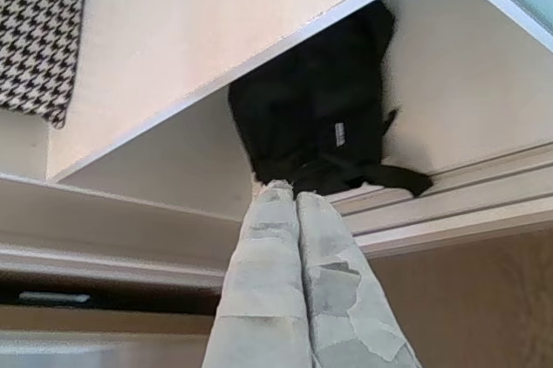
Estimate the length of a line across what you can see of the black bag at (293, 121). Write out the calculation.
Real size ≈ 28.5 cm
Edges: (240, 134), (383, 101)
Apparent size = √((383 − 240)² + (134 − 101)²) = 147 px
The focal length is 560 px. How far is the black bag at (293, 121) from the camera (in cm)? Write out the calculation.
Depth = focal length × real size ÷ apparent size = 560 × 28.5 ÷ 147 = 108.6 cm
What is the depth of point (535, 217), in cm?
80.0
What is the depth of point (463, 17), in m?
0.910
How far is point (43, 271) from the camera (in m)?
1.019
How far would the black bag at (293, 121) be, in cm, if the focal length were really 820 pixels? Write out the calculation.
Depth = focal length × real size ÷ apparent size = 820 × 28.5 ÷ 147 = 159.0 cm
